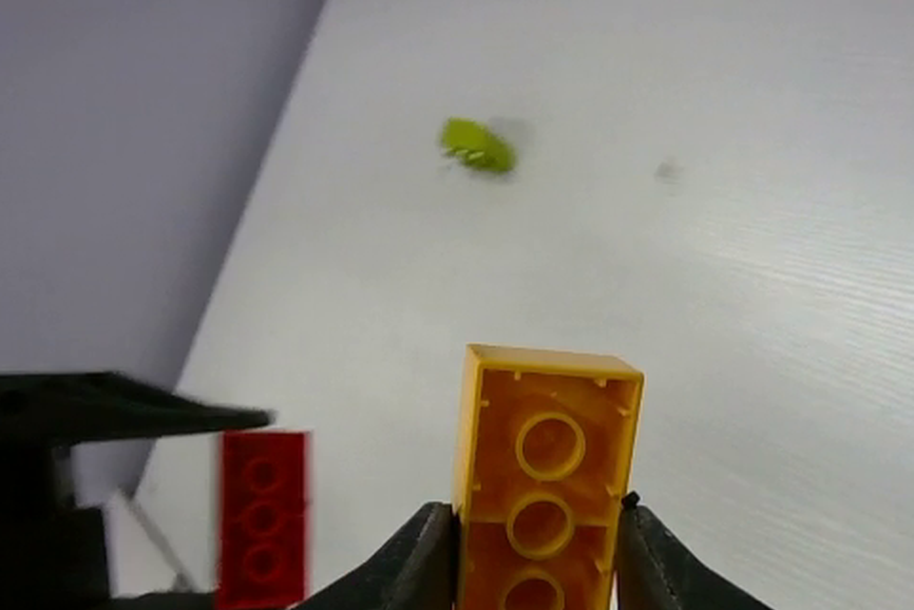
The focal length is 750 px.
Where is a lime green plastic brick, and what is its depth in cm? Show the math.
Position in the image: (468, 141)
Opposite edges: (442, 130), (514, 165)
Span in pixels = √((514 - 442)² + (165 - 130)²) = 80 px
True span ≈ 5.4 cm
Distance from the camera = focal length × true span / span in pixels = 750 × 5.4 / 80 = 50.6 cm
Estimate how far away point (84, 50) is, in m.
0.648
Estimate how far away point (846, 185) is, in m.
0.355
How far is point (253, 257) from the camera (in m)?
0.717
